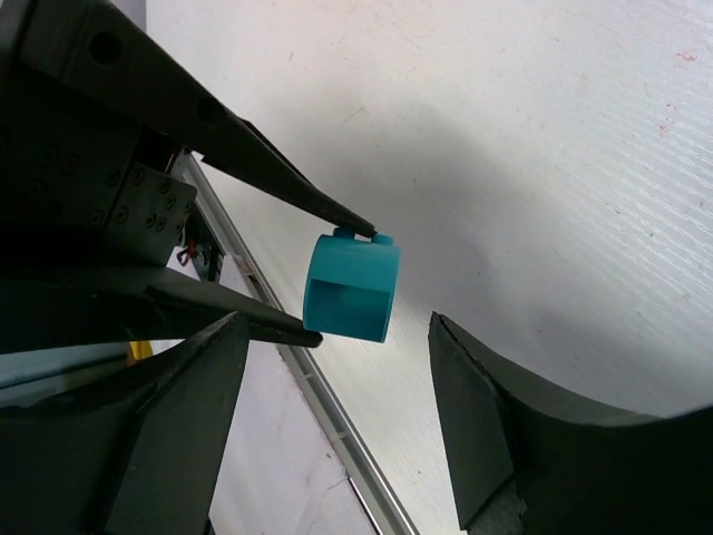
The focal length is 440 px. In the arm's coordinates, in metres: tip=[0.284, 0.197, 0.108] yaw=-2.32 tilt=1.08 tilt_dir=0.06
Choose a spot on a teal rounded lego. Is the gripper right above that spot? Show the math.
Teal rounded lego: pixel (352, 275)
Going straight down, the gripper lands at: (375, 314)
Offset right in the image: about -0.007 m
Offset up in the image: about 0.014 m
Image right, in the arm's axes = (cos(yaw), sin(yaw)) = (cos(-2.32), sin(-2.32)) = (-0.681, -0.732)
Image up, in the arm's axes = (-sin(yaw), cos(yaw)) = (0.732, -0.681)
Move = offset right * image right + offset up * image up = -0.007 * (-0.681, -0.732) + 0.014 * (0.732, -0.681) = (0.015, -0.004) m
New position = tip + move = (0.284, 0.197) + (0.015, -0.004) = (0.299, 0.193) m
Length of the move = sqrt(0.015^2 + (-0.004)^2) = 0.016 m
Lined up (within 0.02 m)? 0.016 < 0.02, so yes
